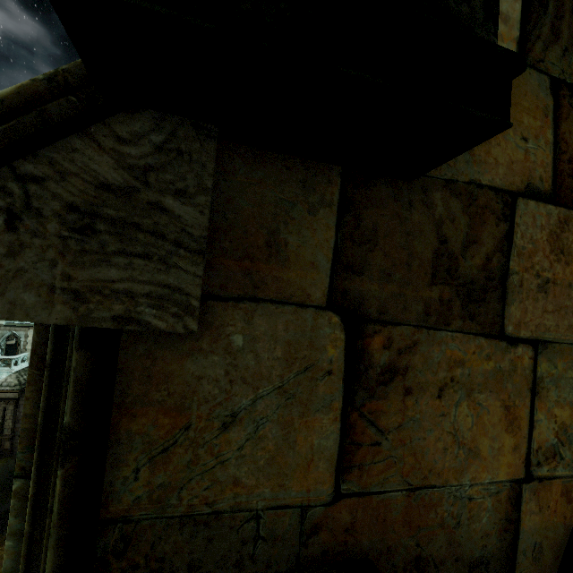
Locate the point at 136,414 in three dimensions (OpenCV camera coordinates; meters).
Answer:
(-0.48, 0.41, 0.92)

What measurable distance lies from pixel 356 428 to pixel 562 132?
180 cm

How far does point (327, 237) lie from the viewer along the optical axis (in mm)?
1112

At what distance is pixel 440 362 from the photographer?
1.24 metres

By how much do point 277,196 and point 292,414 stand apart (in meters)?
0.81

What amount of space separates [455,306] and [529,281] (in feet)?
1.52

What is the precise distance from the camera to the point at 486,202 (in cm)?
133

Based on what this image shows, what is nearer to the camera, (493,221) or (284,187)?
(284,187)

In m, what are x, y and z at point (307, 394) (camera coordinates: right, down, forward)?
(0.08, 0.41, 1.08)

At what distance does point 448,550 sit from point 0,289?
1901mm

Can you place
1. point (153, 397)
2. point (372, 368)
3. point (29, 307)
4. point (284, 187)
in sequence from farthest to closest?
point (372, 368) > point (284, 187) > point (153, 397) > point (29, 307)

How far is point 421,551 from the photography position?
120cm

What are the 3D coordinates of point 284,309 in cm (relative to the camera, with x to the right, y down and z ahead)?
(-1, 8, 106)

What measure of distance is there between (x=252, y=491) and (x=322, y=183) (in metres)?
1.16

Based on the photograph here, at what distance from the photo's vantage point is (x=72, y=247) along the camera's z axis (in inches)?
32.0

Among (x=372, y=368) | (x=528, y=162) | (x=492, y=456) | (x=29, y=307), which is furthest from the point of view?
(x=528, y=162)

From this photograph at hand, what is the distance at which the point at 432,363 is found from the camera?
4.04 feet

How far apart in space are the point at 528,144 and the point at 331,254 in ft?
3.93

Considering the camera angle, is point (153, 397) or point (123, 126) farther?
point (153, 397)

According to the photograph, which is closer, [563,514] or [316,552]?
[316,552]

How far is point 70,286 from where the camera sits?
2.65 ft

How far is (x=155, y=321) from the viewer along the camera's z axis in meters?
0.87

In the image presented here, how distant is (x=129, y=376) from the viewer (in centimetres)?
92
